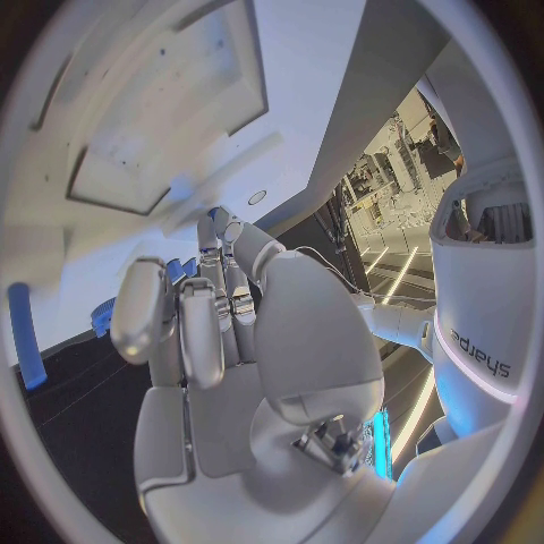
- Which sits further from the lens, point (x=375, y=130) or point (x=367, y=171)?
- point (x=367, y=171)
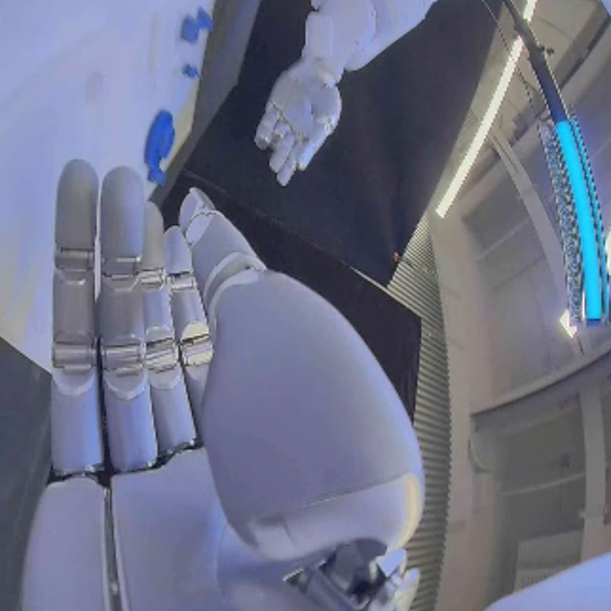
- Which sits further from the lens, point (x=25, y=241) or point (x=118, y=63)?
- point (x=118, y=63)
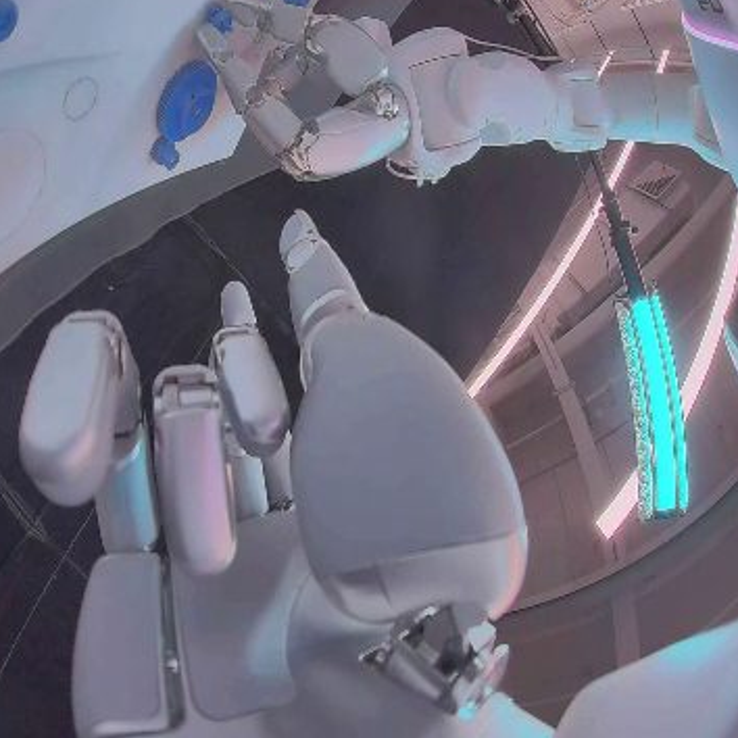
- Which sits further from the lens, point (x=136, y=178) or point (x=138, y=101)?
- point (x=136, y=178)
